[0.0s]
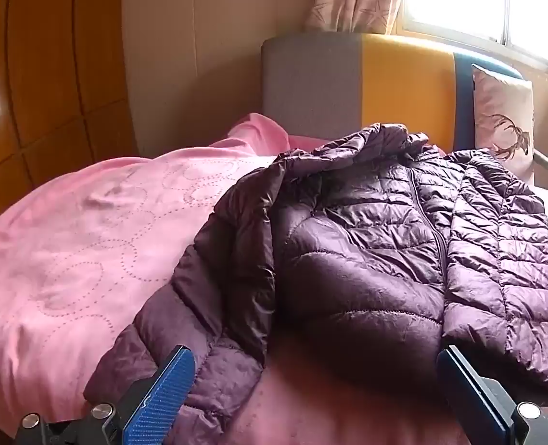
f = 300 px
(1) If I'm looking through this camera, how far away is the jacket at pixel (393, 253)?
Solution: around 28.0 cm
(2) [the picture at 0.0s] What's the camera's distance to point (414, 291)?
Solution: around 20.6 cm
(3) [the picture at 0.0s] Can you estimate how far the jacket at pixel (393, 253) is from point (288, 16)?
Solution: around 143.0 cm
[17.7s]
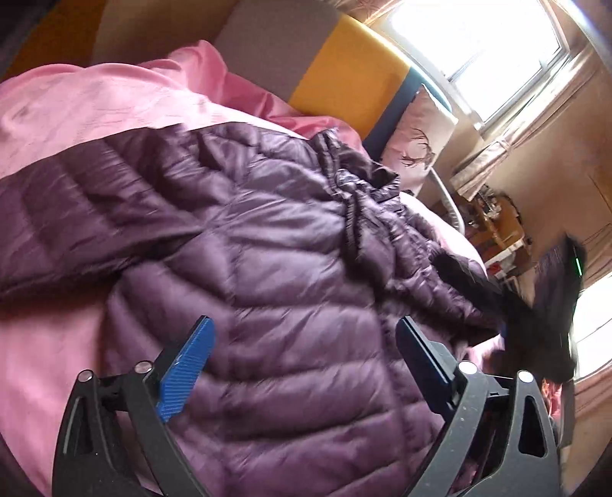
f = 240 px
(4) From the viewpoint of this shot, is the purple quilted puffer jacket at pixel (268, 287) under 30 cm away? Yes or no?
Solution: yes
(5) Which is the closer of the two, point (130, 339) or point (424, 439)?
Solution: point (130, 339)
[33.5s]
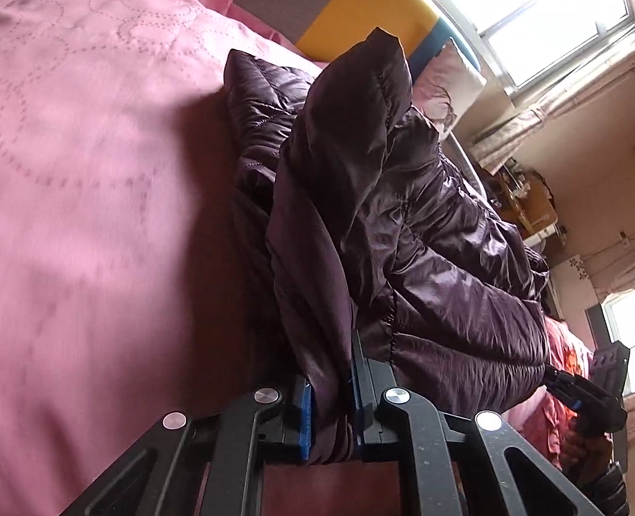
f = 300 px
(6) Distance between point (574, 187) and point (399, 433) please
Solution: around 341.9 cm
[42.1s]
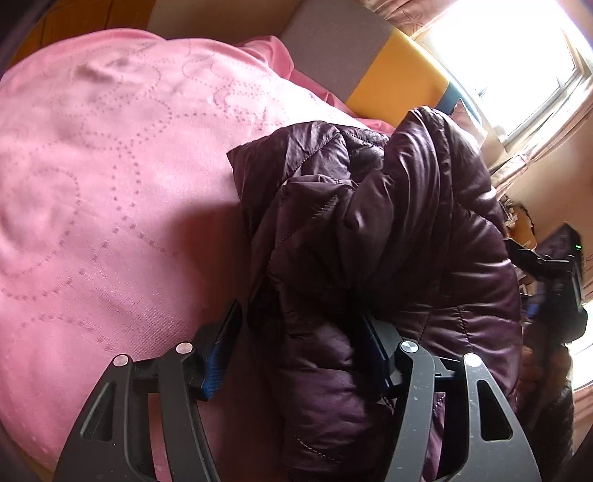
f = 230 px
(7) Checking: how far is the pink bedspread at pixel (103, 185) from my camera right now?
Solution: around 11.9 cm
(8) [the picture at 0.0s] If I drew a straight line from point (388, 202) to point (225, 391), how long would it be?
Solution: around 31.7 cm
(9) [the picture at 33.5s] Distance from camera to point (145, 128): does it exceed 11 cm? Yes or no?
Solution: yes
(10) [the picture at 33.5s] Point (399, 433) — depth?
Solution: around 6.6 cm
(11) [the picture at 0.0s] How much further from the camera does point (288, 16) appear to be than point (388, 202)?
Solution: around 84.2 cm
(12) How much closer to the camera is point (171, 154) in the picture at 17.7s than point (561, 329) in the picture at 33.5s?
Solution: 92.7 cm
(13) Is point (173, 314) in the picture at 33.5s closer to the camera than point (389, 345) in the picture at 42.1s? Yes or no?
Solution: no
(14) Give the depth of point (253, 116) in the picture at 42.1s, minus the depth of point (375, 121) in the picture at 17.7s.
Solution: -69.7 cm
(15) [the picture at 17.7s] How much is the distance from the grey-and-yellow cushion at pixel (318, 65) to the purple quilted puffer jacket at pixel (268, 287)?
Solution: around 93.9 cm
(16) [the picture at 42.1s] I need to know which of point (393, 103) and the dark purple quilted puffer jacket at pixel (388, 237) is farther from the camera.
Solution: point (393, 103)
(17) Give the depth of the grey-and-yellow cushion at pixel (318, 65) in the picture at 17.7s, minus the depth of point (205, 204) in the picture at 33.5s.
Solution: 54.9 cm
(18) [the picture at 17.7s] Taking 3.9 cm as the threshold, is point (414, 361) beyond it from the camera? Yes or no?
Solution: yes
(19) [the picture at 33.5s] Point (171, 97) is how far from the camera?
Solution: around 18.3 cm
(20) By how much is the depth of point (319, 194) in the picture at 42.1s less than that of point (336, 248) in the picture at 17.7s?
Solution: 16.5 cm
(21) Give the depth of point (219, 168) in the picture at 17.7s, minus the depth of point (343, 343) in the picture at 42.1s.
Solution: 11.3 cm
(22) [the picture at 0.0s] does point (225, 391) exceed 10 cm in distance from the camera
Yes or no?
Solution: yes
